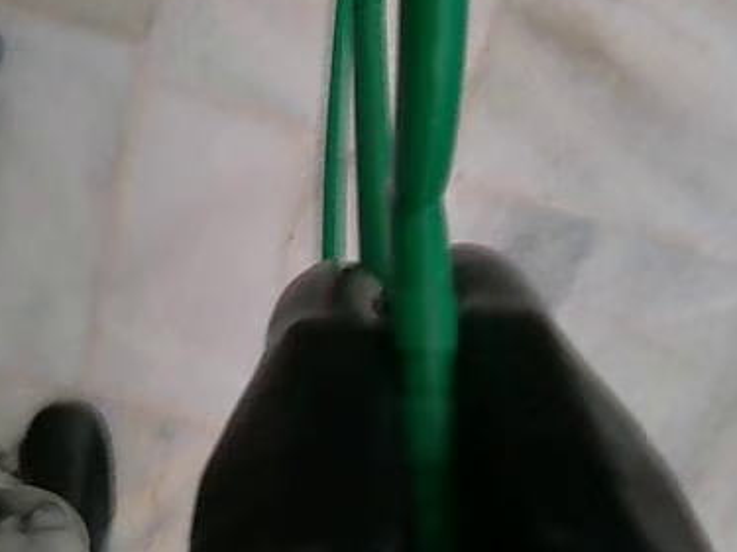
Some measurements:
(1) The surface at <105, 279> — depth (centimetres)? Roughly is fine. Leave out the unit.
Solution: 61
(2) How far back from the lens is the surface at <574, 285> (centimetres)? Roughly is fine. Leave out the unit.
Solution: 71
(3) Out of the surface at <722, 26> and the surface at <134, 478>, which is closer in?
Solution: surface at <134, 478>
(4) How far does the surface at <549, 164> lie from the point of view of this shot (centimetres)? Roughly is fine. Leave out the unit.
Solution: 71
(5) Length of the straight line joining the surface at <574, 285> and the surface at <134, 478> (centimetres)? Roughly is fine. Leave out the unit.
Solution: 40
